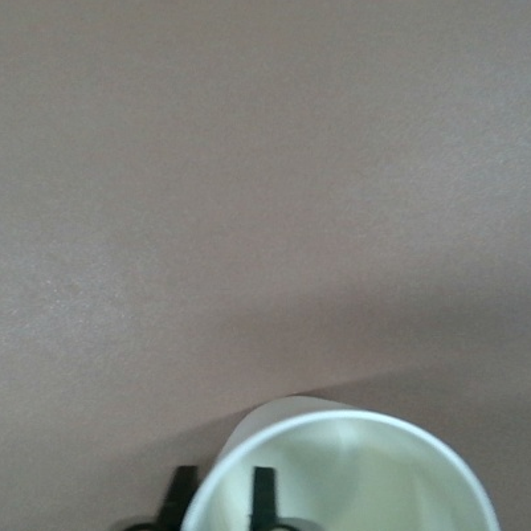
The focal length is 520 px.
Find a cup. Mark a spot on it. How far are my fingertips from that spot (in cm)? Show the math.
Where the fingertips would meet: pixel (223, 516), depth: about 16.4 cm
Cup: pixel (362, 474), depth: about 18.8 cm
Ahead = object depth - fingertip depth = 18.8 - 16.4 = 2.4 cm
Right of the fingertips: about 4.9 cm
Down from the fingertips: about -0.6 cm
Distance = sqrt(ahead^2 + right^2 + down^2) = sqrt(2.4^2 + 4.9^2 + (-0.6)^2) = 5.5 cm
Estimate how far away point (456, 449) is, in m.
0.20
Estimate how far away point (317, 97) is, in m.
0.20
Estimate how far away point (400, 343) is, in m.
0.20
